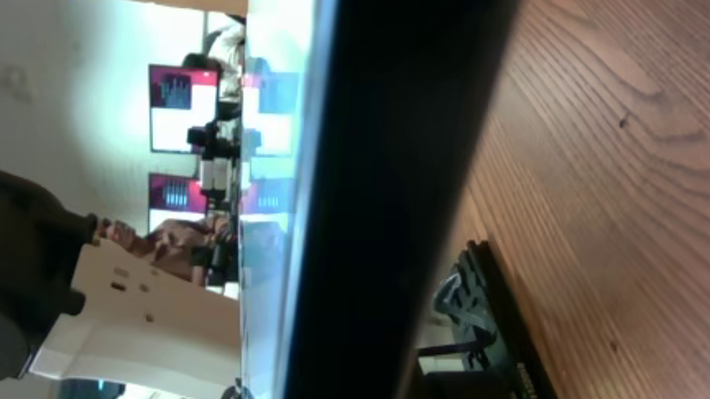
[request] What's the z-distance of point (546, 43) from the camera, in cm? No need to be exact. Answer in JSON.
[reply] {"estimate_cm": 46}
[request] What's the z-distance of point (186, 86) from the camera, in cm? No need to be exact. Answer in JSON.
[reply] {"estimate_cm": 317}
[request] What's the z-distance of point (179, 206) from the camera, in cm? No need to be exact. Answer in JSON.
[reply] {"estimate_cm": 333}
